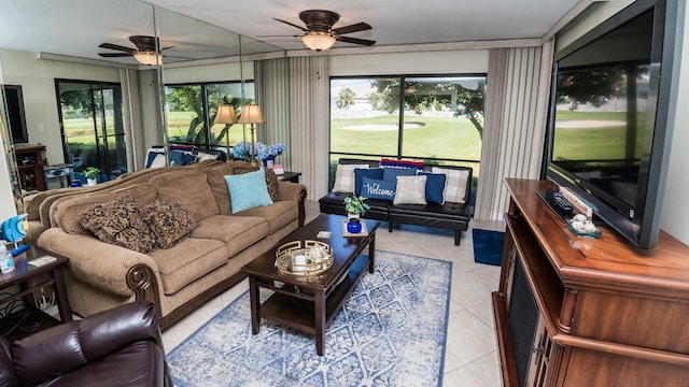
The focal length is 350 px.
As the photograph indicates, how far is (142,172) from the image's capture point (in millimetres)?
3592

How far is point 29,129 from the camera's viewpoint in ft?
8.91

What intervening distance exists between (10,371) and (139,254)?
93cm

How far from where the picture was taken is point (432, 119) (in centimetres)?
549

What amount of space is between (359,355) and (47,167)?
2892mm

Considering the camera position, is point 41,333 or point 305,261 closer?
point 41,333

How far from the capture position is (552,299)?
4.72ft

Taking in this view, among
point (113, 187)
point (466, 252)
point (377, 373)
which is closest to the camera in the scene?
point (377, 373)

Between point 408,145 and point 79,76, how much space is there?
4276mm

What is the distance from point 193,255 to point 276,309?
0.77 meters

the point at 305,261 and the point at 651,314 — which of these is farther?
the point at 305,261

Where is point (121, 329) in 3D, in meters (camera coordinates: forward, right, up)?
(1.67, -1.06, -0.65)

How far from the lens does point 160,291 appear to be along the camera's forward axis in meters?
2.46

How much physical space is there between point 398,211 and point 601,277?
3.27 m

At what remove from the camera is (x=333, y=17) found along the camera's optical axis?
11.8 feet

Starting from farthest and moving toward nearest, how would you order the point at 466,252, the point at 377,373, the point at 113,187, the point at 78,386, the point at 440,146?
the point at 440,146
the point at 466,252
the point at 113,187
the point at 377,373
the point at 78,386

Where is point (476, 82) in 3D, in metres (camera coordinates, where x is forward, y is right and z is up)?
(5.17, 1.94, 1.64)

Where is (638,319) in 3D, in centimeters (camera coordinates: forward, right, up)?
(115, 96, -41)

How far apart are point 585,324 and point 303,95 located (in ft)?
17.9

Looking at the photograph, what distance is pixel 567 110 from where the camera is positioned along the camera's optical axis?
2178 mm

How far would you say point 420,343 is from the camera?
8.07 ft

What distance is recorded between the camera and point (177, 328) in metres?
2.61

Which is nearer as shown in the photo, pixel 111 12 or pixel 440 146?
pixel 111 12
